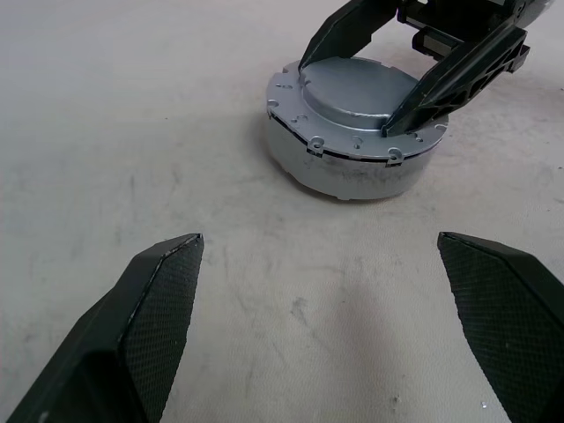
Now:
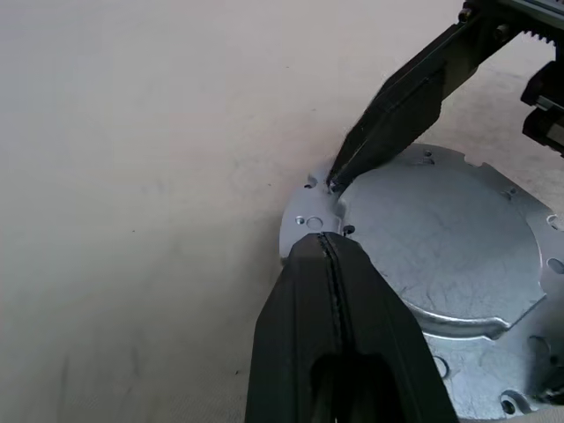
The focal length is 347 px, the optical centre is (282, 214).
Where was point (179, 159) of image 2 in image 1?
[191, 86]
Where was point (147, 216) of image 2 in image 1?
[172, 116]
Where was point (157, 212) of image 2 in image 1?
[179, 114]
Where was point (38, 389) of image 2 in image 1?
[112, 198]
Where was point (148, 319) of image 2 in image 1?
[179, 166]
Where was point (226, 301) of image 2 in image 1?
[230, 156]
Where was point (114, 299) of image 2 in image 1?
[155, 157]
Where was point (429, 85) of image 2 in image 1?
[355, 16]
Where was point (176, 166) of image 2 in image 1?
[190, 90]
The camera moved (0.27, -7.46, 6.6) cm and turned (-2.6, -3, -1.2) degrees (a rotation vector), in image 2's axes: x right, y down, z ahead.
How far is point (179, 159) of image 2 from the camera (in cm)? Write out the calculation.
In image 1: (191, 86)
Lens distortion: small
Without the rotation = (191, 86) rotated by (2.6, 3, 1.2) degrees = (212, 68)
Shift in y = 68 - 159 = -91 px
Pixels from centre = 68 - 214 = -146 px
Depth = (focal length * move down - pixels from centre * move ahead) / shift = (347 * (-7.46) - (-146) * 6.6) / (-91) = (-2588.62 - (-963.6)) / (-91) = -1625.02 / (-91) = 17.9 cm
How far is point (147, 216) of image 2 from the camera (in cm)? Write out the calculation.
In image 1: (172, 116)
Lens distortion: small
Without the rotation = (172, 116) rotated by (2.6, 3, 1.2) degrees = (193, 98)
Shift in y = 98 - 216 = -118 px
Pixels from centre = 98 - 214 = -116 px
Depth = (focal length * move down - pixels from centre * move ahead) / shift = (347 * (-7.46) - (-116) * 6.6) / (-118) = (-2588.62 - (-765.6)) / (-118) = -1823.02 / (-118) = 15.4 cm
